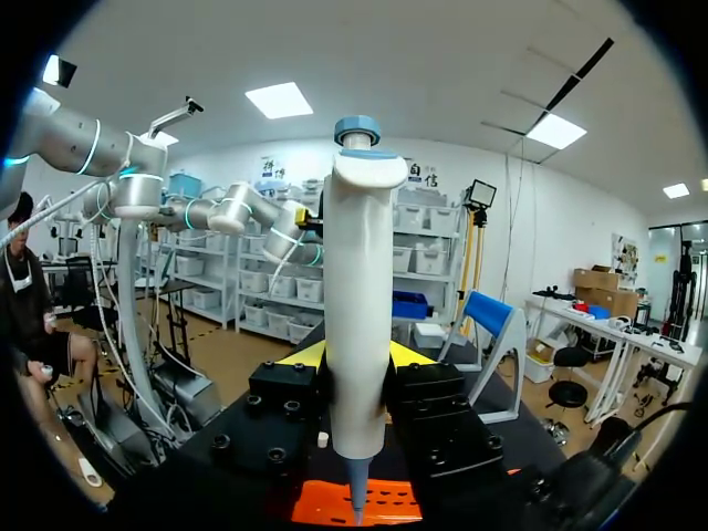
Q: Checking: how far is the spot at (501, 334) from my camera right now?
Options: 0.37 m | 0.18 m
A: 0.37 m
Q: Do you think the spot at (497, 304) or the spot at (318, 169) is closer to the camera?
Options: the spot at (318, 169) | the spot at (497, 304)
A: the spot at (497, 304)
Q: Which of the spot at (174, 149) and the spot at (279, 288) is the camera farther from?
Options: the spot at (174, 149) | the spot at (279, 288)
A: the spot at (174, 149)
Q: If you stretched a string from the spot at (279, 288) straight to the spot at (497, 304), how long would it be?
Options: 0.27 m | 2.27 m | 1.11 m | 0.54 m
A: 2.27 m
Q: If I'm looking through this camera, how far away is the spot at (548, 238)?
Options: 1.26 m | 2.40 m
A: 2.40 m
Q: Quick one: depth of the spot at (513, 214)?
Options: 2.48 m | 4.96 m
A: 2.48 m
